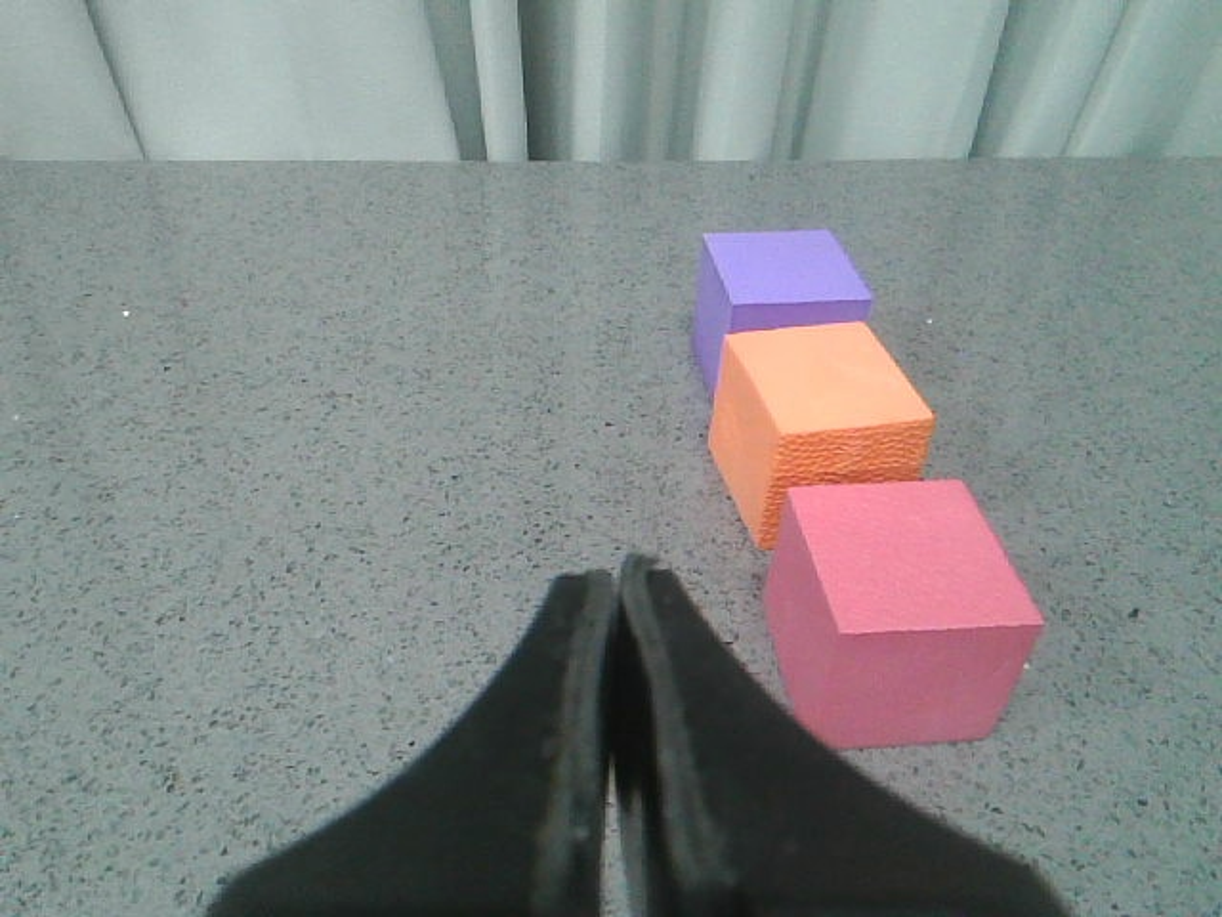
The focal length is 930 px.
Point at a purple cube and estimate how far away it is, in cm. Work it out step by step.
Pixel: (760, 281)
Edge pixels: (695, 319), (842, 250)
Apparent span = sqrt((842 - 695)^2 + (319 - 250)^2) = 162 px
Real span: about 7.3 cm
Distance = focal length * real span / apparent span = 930 * 7.3 / 162 = 41.9 cm
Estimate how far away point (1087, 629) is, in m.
0.336
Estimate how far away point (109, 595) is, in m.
0.333
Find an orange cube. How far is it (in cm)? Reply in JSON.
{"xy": [816, 405], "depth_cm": 33.6}
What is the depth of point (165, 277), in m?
0.497
